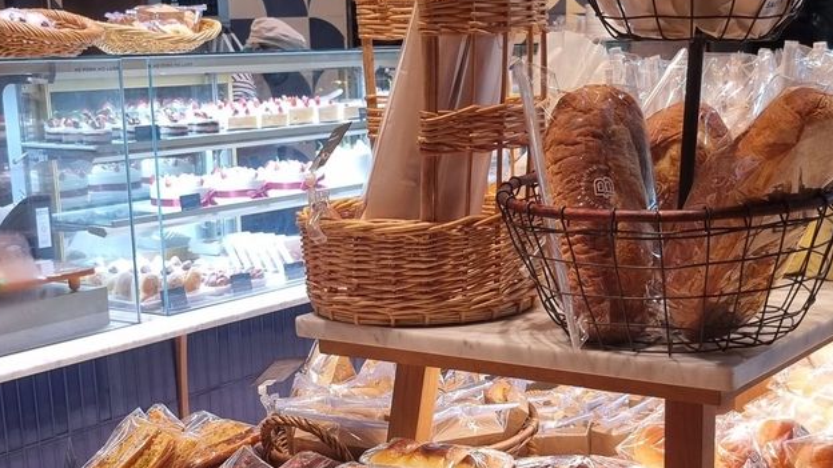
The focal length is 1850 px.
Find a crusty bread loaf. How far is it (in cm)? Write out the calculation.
Location: (605, 184)
Edges: (593, 87), (613, 339)
Span in pixels = √((613 − 593)² + (339 − 87)²) = 253 px
Actual span ≈ 24.8 cm
Distance from the camera = focal length × actual span / span in pixels = 1850 × 24.8 / 253 = 181.3 cm
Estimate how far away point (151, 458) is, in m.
2.50
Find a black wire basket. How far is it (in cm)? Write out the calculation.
Location: (680, 267)
Edges: (526, 267), (829, 263)
Span in pixels = √((829 − 526)² + (267 − 263)²) = 303 px
Actual span ≈ 29.3 cm
Distance from the camera = focal length × actual span / span in pixels = 1850 × 29.3 / 303 = 178.9 cm
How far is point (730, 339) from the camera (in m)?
1.82
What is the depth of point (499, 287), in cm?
204.8
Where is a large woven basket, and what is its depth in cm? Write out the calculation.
Location: (411, 268)
Edges: (305, 258), (527, 280)
Span in pixels = √((527 − 305)² + (280 − 258)²) = 223 px
Actual span ≈ 24.6 cm
Distance from the camera = focal length × actual span / span in pixels = 1850 × 24.6 / 223 = 204.1 cm
